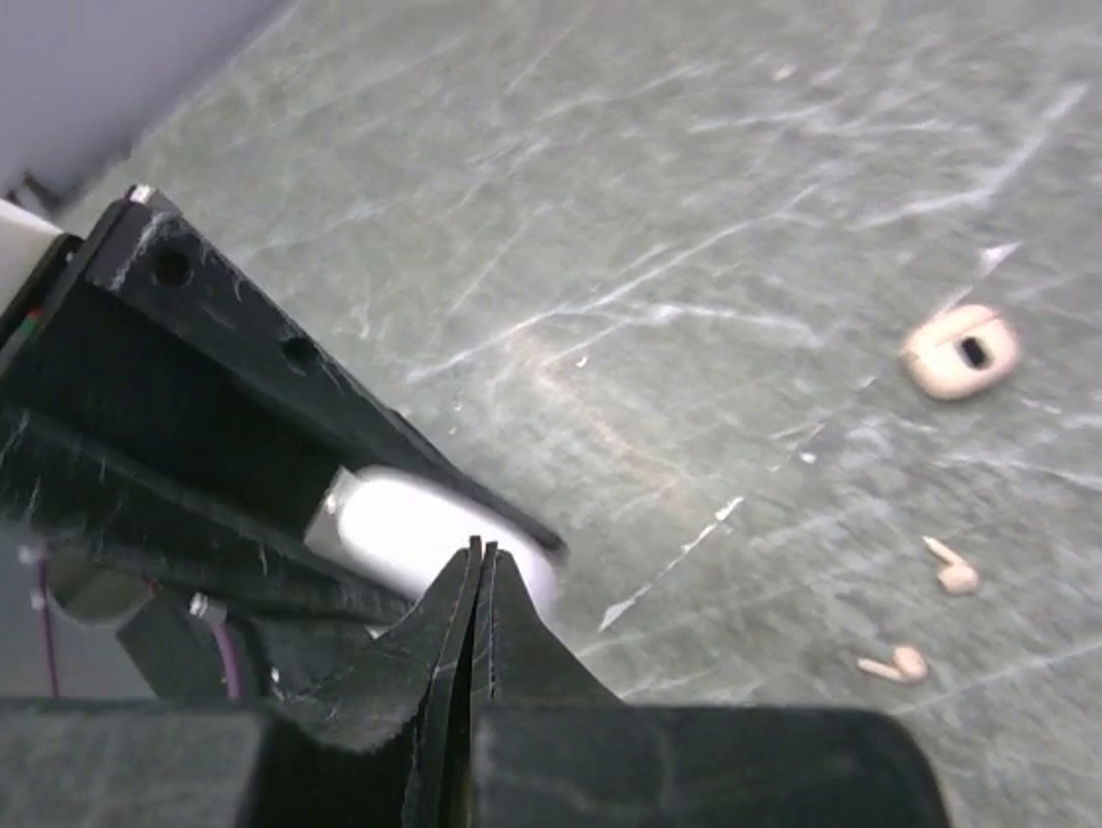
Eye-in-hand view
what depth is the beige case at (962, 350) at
around 16.1 inches
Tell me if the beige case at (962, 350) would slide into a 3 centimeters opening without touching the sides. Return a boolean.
false
